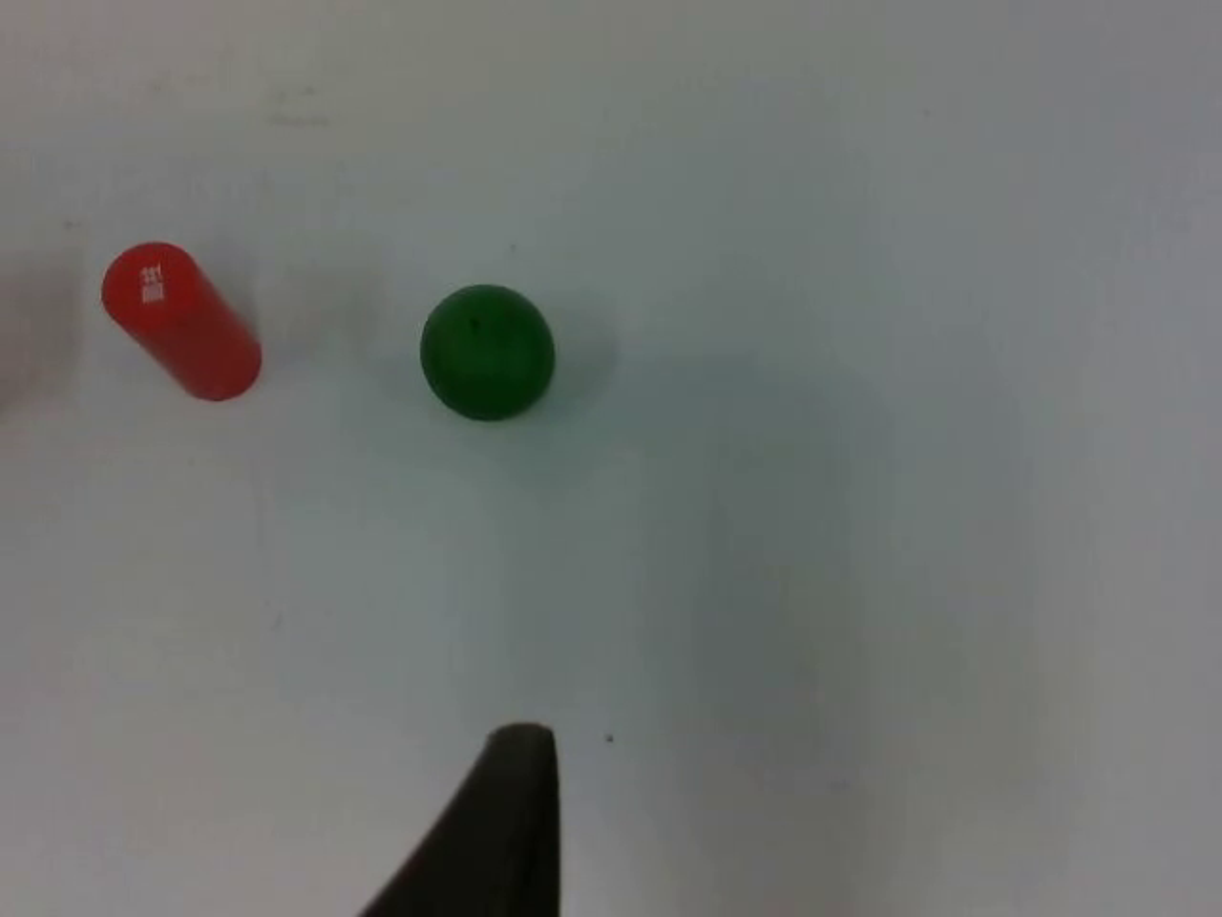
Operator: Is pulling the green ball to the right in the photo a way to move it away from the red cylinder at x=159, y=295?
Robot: yes
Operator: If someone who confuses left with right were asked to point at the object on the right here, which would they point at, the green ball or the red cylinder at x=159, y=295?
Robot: the red cylinder
